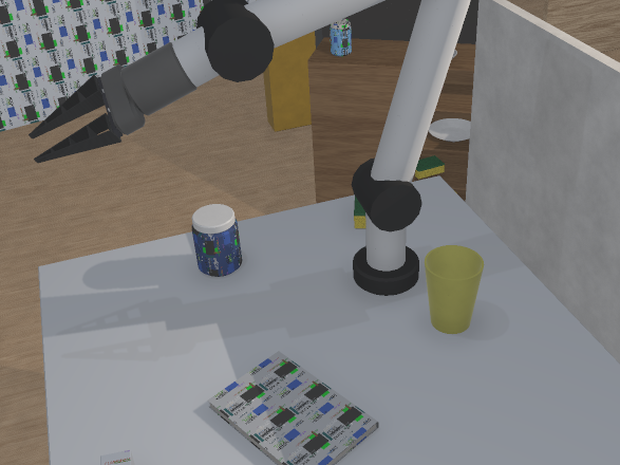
| nearer to lens (the book seen at (293, 417) / the jar seen at (217, 240)) | The book. |
| nearer to lens (the spot at pixel (315, 116) / the cup seen at (452, 293)) | The cup seen at (452, 293). |
| nearer to lens (the spot at pixel (289, 390) / the spot at pixel (322, 53)) | The spot at pixel (289, 390). |
| nearer to lens (the spot at pixel (325, 440) / the spot at pixel (473, 155)) | The spot at pixel (325, 440). |
